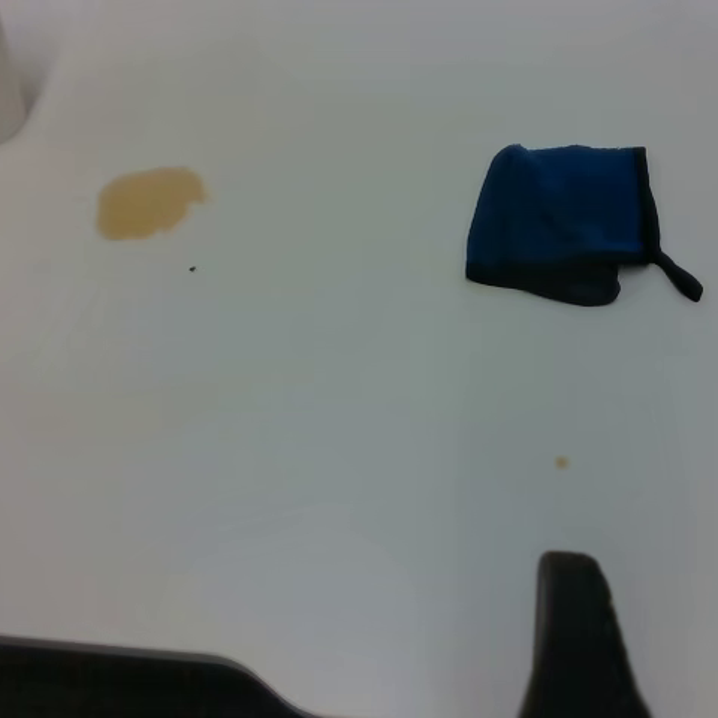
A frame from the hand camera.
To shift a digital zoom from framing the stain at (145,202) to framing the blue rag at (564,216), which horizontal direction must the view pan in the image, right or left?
right
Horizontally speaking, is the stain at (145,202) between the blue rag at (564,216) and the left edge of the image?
yes
